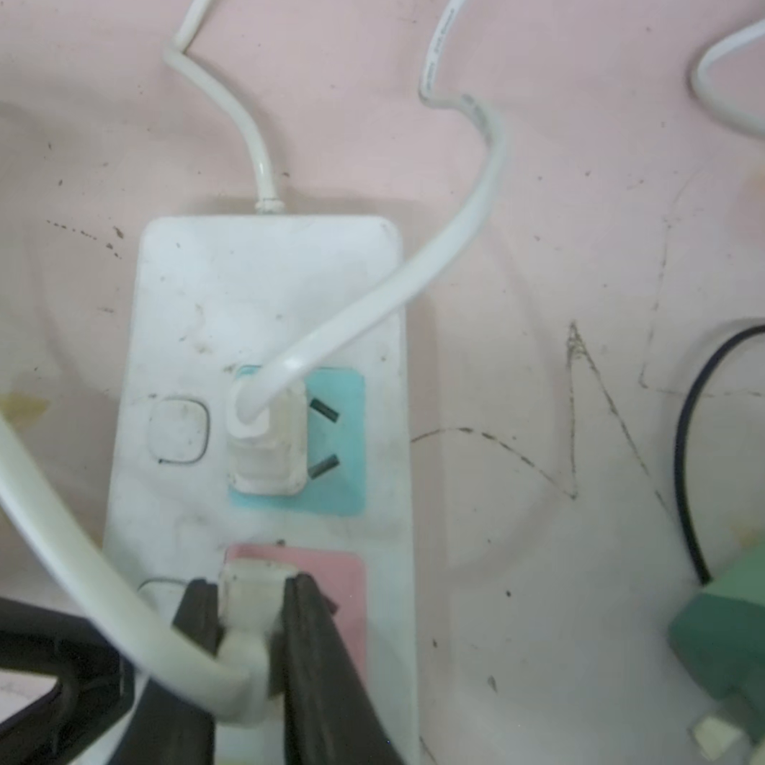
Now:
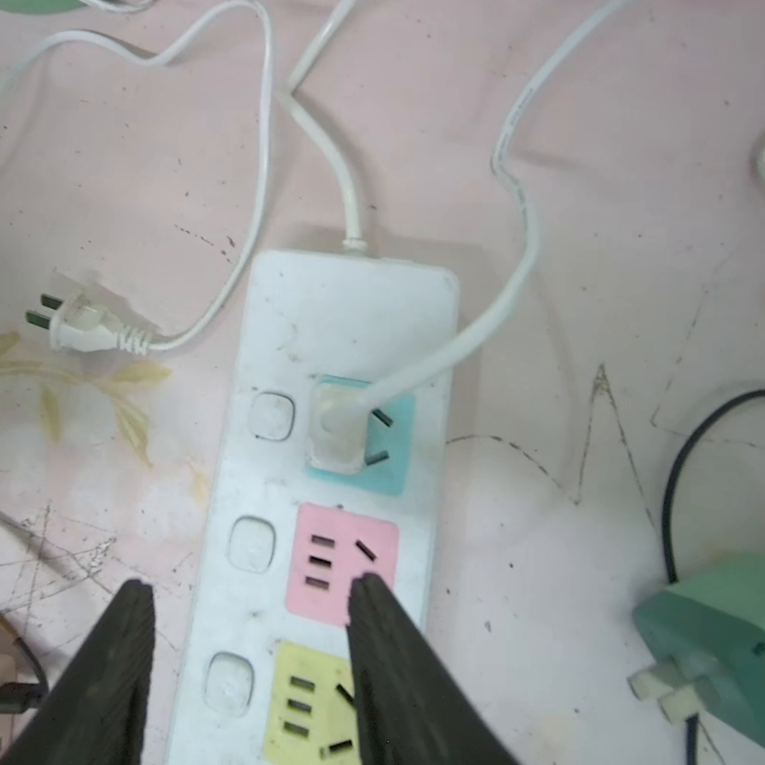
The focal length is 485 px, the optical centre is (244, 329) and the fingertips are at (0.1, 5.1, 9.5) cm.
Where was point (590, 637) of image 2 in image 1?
[622, 678]
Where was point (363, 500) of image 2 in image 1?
[311, 529]
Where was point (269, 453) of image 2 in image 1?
[179, 482]
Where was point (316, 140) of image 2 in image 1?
[214, 97]
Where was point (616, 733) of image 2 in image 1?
out of view
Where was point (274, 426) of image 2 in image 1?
[183, 443]
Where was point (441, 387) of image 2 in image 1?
[395, 361]
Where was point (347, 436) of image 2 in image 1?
[278, 433]
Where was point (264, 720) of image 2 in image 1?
out of view
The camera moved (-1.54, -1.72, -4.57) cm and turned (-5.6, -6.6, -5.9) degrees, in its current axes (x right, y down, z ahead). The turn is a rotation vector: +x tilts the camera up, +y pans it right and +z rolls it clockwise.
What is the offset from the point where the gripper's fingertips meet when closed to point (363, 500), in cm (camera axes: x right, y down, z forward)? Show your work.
In image 1: (311, 529)
Lens distortion: small, but non-square pixels can throw off triangulation
Depth by eye ~ 17.3 cm
Right of the camera ~ 4.2 cm
Down from the camera ~ 5.7 cm
From the fingertips = (right, down, depth) - fingertips = (4.2, 5.7, 17.3) - (0.1, 5.1, 9.5) = (4.1, 0.6, 7.8) cm
Between the fingers? no
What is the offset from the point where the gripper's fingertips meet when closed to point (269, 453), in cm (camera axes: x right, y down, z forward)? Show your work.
In image 1: (179, 482)
Lens distortion: small
With the camera's turn undone = (179, 482) rotated by (5.6, 6.6, 5.9) degrees = (224, 426)
Parallax in x = 224 - 269 = -45 px
Pixels from centre = 224 - 244 = -20 px
Depth = (focal length * move right - pixels from centre * move ahead) / parallax = (485 * (-1.54) - (-20) * (-4.57)) / (-45) = (-746.9 - 91.4) / (-45) = -838.3 / (-45) = 18.6 cm
Right of the camera ~ 1.0 cm
Down from the camera ~ 4.4 cm
From the fingertips = (right, down, depth) - fingertips = (1.0, 4.4, 18.6) - (0.1, 5.1, 9.5) = (0.9, -0.7, 9.1) cm
Between the fingers? no
